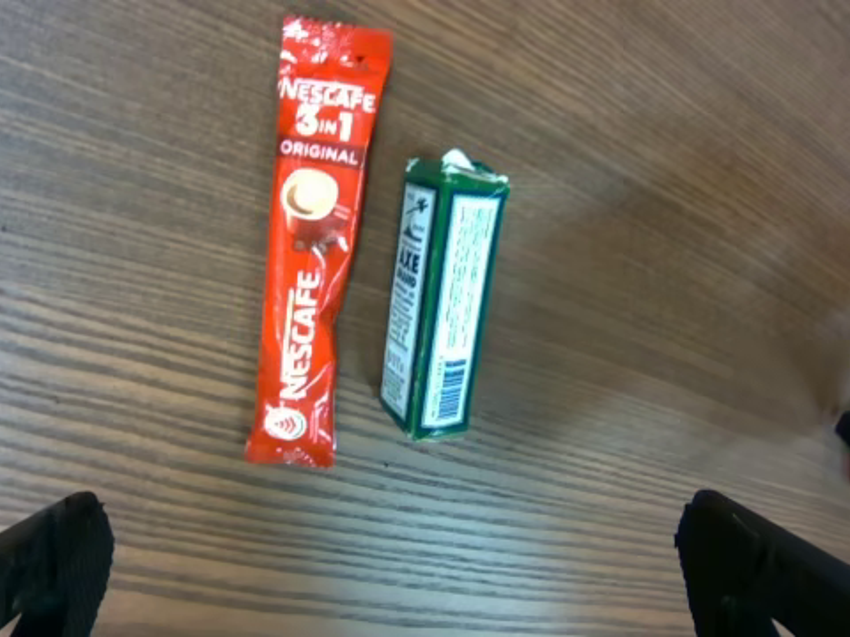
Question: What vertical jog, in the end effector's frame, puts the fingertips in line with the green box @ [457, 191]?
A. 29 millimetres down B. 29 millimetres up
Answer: B

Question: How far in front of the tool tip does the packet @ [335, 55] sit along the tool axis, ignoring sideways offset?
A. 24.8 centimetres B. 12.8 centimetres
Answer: B

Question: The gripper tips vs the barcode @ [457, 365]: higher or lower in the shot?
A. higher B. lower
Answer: B

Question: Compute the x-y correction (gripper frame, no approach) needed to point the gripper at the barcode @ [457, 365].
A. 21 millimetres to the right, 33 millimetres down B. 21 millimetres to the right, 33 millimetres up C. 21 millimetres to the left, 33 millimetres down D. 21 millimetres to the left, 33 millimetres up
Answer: A

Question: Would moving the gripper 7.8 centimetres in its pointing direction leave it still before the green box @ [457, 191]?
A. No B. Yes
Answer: B

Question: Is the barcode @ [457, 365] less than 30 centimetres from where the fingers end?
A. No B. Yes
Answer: B

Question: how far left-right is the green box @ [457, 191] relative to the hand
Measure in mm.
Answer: 19 millimetres to the right

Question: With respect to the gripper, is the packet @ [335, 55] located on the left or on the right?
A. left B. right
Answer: A

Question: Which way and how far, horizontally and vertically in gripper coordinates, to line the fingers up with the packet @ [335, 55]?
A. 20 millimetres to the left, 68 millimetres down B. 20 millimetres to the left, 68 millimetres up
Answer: B

